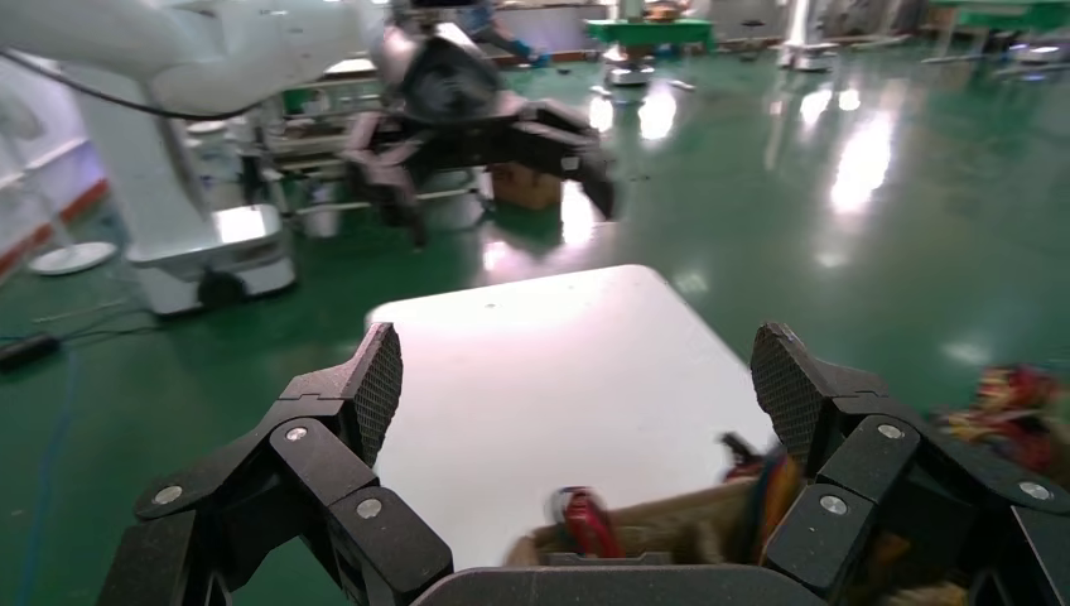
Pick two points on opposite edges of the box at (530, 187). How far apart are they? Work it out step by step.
Physical size ≈ 37.9 cm
Edge pixels: (492, 178), (561, 195)
Size in the image = √((561 - 492)² + (195 - 178)²) = 71 px
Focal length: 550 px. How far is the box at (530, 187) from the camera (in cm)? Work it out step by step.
Depth = focal length · physical size / size in the image = 550 · 37.9 / 71 = 293.6 cm
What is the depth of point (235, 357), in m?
1.938
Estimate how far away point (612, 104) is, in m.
4.602
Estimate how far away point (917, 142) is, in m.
3.655
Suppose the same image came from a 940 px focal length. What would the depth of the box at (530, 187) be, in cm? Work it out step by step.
Depth = focal length · physical size / size in the image = 940 · 37.9 / 71 = 501.8 cm
